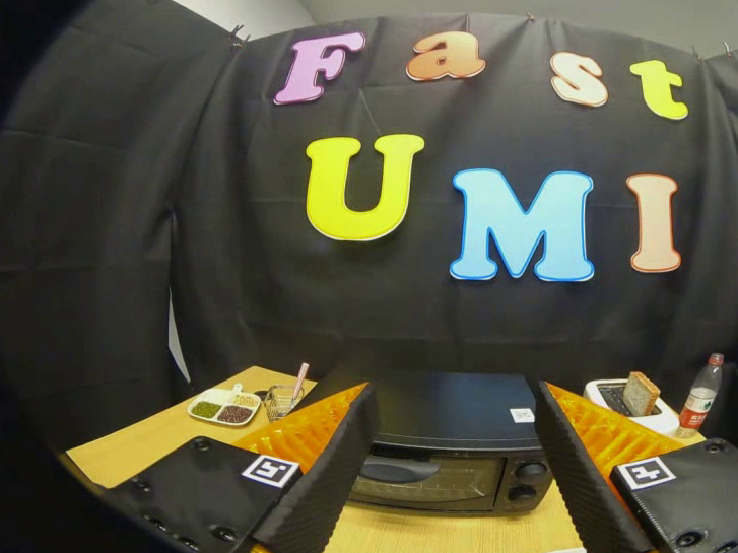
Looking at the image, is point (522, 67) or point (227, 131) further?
point (227, 131)

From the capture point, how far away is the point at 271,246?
85.0cm

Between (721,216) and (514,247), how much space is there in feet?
2.099

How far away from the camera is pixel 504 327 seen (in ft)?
2.309

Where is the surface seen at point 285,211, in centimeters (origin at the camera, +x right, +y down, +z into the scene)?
(-22.7, -18.6, 83.0)

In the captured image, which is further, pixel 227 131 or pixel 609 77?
pixel 227 131

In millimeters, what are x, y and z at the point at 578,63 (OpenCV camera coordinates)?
(513, -675, 562)

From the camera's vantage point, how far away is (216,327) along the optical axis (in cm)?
93.6

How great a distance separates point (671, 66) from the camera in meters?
0.447

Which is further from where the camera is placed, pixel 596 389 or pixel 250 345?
pixel 250 345

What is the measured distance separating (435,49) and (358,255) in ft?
2.240

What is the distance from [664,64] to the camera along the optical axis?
457 mm

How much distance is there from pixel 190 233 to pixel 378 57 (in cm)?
82.5

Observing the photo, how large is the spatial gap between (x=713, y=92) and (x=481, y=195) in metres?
0.932

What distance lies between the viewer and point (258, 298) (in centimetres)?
87.8

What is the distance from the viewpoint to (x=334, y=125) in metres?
0.774

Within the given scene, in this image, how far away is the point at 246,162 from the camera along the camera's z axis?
86.1 centimetres

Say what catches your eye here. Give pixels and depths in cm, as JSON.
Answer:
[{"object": "toaster oven", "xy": [448, 450], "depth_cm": 30.7}]
